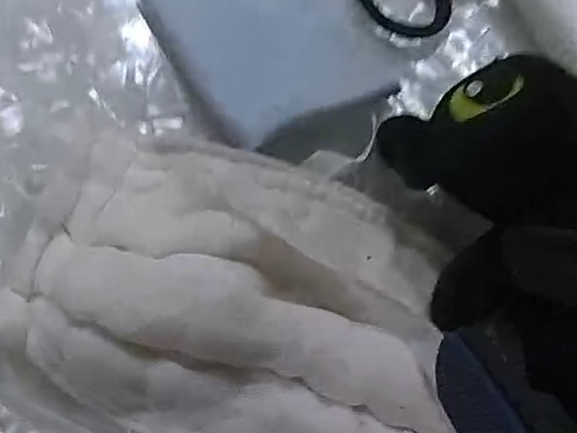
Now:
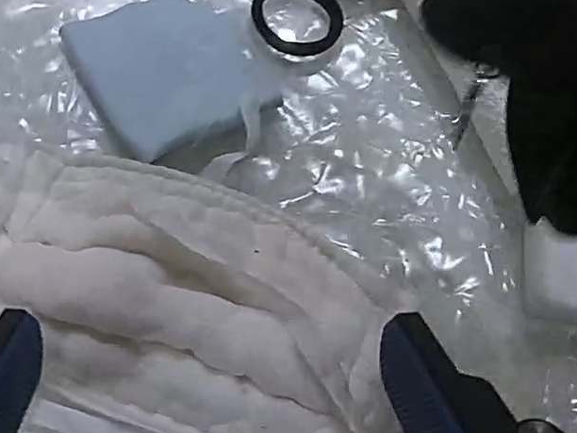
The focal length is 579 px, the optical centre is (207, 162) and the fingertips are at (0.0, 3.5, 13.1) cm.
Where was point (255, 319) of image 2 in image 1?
[377, 338]
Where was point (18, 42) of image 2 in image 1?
[85, 0]
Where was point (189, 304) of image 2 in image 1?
[300, 322]
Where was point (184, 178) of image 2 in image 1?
[282, 168]
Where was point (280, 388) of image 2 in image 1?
[401, 418]
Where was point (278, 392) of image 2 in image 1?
[398, 423]
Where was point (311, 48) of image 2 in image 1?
[418, 32]
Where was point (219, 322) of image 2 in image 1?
[335, 343]
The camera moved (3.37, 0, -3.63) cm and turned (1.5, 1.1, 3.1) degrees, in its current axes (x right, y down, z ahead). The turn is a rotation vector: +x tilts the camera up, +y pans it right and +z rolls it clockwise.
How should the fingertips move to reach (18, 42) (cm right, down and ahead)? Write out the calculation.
Same point in image 1: (85, 0)
Lens distortion: too large to triangulate
Depth ≈ 26.2 cm
Right of the camera ≈ -9.0 cm
Down from the camera ≈ -5.7 cm
Offset = (right, down, depth) - fingertips = (-9.0, -5.7, 26.2) - (0.0, 3.5, 13.1) = (-9.0, -9.2, 13.1) cm
Is that point where the fingertips would close? no
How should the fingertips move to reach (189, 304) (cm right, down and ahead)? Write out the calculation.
Same point in image 1: (300, 322)
Lens distortion: small
Without the rotation = (300, 322) rotated by (-1.5, -1.1, -3.1) degrees = (298, 333)
Shift in x = 298 - 189 = 109 px
Pixels from centre = 298 - 207 = 91 px
Depth = (focal length * move right - pixels from centre * move ahead) / shift = (579 * 3.37 - 91 * (-3.63)) / 109 = (1951.23 - (-330.33)) / 109 = 2281.56 / 109 = 20.9 cm
Right of the camera = (x - centre x) * depth / focal length = (189 - 207) * 20.9 / 579 = -0.6 cm
Down from the camera = (y - centre y) * depth / focal length = (304 - 162) * 20.9 / 579 = 5.1 cm
Offset = (right, down, depth) - fingertips = (-0.6, 5.1, 20.9) - (0.0, 3.5, 13.1) = (-0.6, 1.6, 7.8) cm
Is that point where the fingertips would close? no
